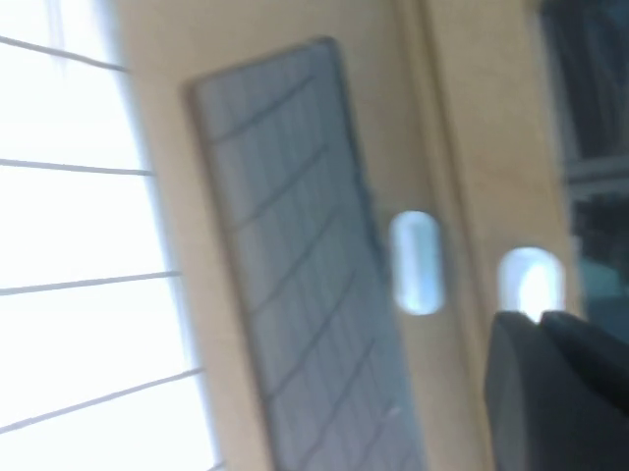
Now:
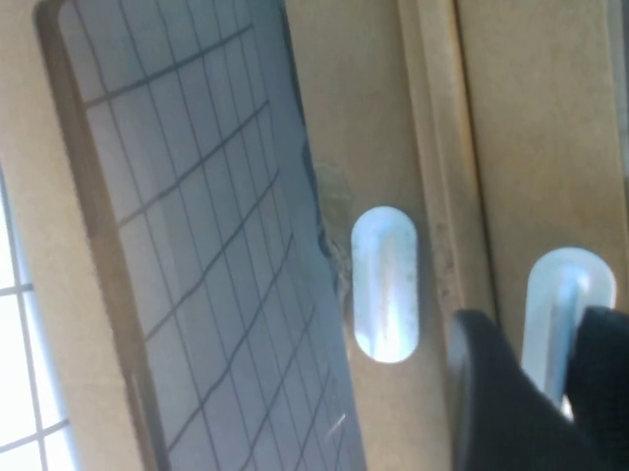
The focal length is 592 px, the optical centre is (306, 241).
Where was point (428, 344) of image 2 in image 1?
[446, 302]
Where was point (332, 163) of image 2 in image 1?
[381, 183]
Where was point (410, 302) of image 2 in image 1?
[433, 273]
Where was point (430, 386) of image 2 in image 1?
[449, 330]
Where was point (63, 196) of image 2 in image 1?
[204, 211]
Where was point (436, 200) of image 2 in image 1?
[448, 205]
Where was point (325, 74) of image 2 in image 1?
[376, 127]
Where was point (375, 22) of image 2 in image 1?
[407, 95]
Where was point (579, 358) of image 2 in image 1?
on the gripper
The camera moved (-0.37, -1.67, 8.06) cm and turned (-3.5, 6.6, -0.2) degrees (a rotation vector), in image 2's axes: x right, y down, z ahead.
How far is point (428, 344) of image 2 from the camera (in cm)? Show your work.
Match in image 1: (446, 302)
Lens distortion: small
Without the rotation = (446, 302) rotated by (3.5, -6.6, 0.2) degrees = (375, 265)
Disparity in y = 265 - 344 = -79 px
Pixels from centre = 265 - 241 = 24 px
Depth = (focal length * move down - pixels from centre * move ahead) / disparity = (592 * (-1.67) - 24 * 8.06) / (-79) = (-988.64 - 193.44) / (-79) = -1182.08 / (-79) = 15.0 cm
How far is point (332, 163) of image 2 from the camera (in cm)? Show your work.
Match in image 1: (381, 183)
Lens distortion: small
Without the rotation = (381, 183) rotated by (3.5, -6.6, 0.2) degrees = (313, 147)
Disparity in x = 313 - 332 = -19 px
Pixels from centre = 313 - 306 = 7 px
Depth = (focal length * move right - pixels from centre * move ahead) / disparity = (592 * (-0.37) - 7 * 8.06) / (-19) = (-219.04 - 56.42) / (-19) = -275.46 / (-19) = 14.5 cm
